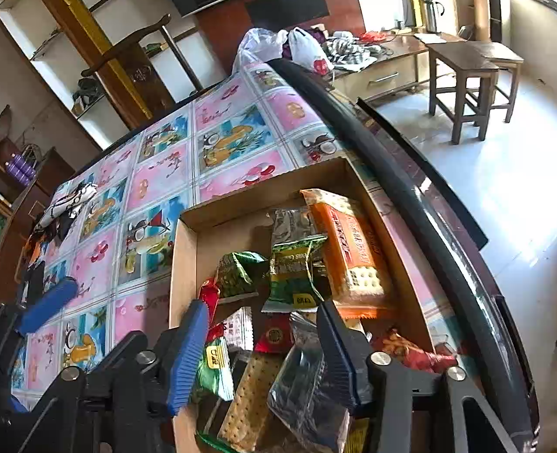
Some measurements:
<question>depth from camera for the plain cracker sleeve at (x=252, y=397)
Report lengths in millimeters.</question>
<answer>178 millimeters</answer>
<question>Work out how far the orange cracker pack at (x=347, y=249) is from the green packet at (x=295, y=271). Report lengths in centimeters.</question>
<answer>4.3 centimeters</answer>
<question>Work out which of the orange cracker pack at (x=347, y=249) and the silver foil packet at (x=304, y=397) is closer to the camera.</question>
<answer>the silver foil packet</answer>
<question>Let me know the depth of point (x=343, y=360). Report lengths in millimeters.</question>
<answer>80 millimeters</answer>
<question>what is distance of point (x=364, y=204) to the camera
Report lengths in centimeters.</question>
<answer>24.9 centimeters</answer>
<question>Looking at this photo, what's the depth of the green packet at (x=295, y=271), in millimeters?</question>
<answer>199 millimeters</answer>
